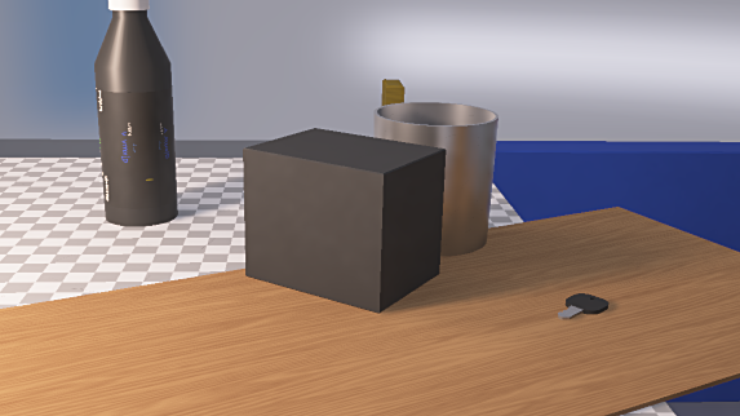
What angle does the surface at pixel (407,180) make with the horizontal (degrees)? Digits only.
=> 90
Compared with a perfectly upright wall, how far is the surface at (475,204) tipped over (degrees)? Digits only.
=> 2
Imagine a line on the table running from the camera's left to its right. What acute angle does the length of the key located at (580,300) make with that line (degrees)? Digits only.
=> 46
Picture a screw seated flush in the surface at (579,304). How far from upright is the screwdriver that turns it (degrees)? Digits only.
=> 2
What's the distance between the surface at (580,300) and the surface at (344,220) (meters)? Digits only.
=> 0.161
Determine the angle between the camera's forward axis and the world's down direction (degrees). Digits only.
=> 73
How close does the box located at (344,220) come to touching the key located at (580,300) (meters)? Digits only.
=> 0.089
